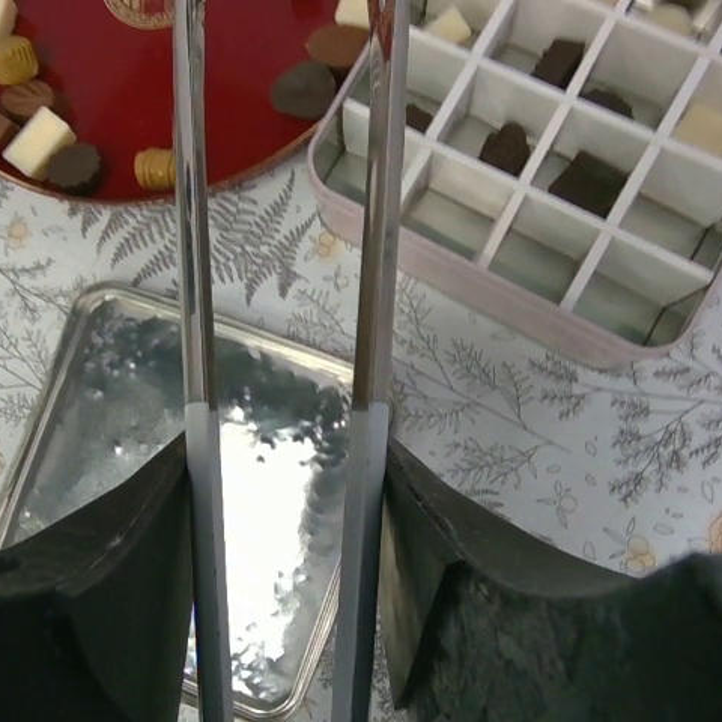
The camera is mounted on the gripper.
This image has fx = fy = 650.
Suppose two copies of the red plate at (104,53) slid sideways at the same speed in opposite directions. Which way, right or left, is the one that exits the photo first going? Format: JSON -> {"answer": "left"}
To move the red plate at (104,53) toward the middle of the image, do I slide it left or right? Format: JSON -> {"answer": "right"}
